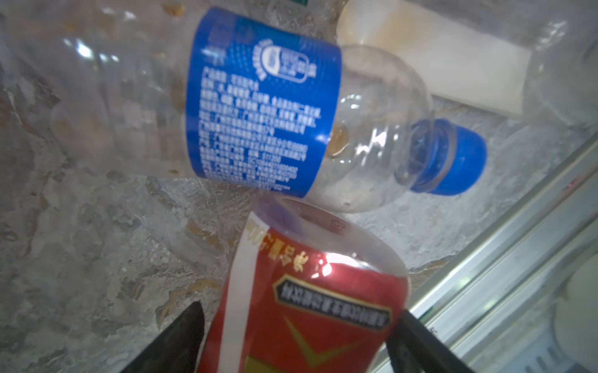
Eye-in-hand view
Prompt: Does the bottle at [192, 92] lie closer than 20cm to the tips of the claw?
Response: Yep

